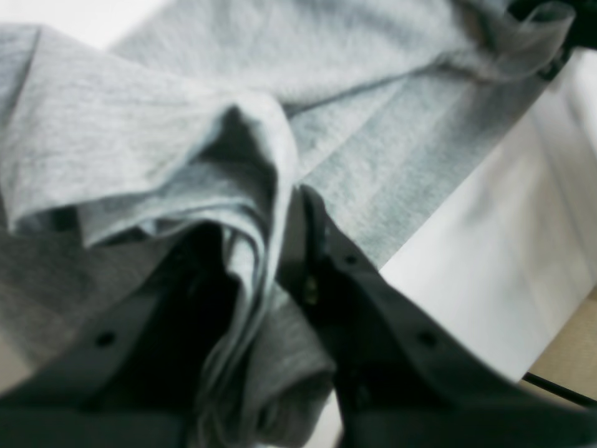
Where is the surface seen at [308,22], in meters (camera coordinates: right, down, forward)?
(0.005, -0.109, 0.185)

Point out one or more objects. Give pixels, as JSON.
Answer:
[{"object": "T-shirt", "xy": [115, 124]}]

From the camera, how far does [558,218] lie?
266 mm

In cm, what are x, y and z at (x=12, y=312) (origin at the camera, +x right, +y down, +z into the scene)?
(-11.5, 3.5, 12.6)

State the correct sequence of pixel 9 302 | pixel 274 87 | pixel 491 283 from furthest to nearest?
pixel 491 283 → pixel 274 87 → pixel 9 302

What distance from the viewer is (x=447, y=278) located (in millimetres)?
239

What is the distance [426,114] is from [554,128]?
0.11 m

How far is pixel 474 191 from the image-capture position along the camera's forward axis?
0.24 meters

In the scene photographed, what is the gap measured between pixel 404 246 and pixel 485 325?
8.8 centimetres

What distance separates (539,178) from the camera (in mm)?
259

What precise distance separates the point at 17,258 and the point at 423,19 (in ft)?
0.80

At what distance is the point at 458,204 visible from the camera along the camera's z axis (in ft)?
0.79

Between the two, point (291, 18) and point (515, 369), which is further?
point (515, 369)

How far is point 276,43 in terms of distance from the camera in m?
0.18

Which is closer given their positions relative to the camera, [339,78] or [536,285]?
[339,78]

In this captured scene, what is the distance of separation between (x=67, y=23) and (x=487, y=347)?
0.32m

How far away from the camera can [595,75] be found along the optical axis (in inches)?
10.44

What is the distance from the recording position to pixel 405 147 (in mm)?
217
